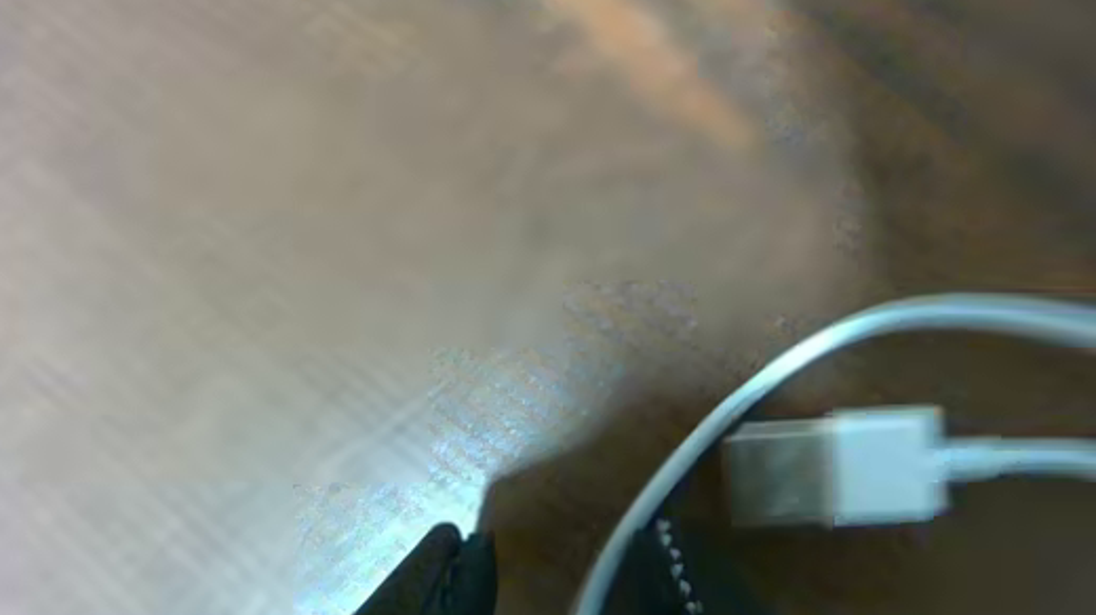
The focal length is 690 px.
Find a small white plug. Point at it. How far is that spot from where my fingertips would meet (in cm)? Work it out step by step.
Where the fingertips would meet: at (561, 565), depth ≈ 9.5 cm
Small white plug: at (846, 468), depth ≈ 9.3 cm
Forward = object depth − fingertip depth = 9.3 − 9.5 = -0.2 cm
Right of the fingertips ≈ 3.9 cm
Down from the fingertips ≈ -1.4 cm
Total distance = √(forward² + right² + down²) = √((-0.2)² + 3.9² + (-1.4)²) = 4.1 cm
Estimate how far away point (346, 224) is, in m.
0.110
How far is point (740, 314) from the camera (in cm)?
9.8
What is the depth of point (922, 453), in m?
0.091
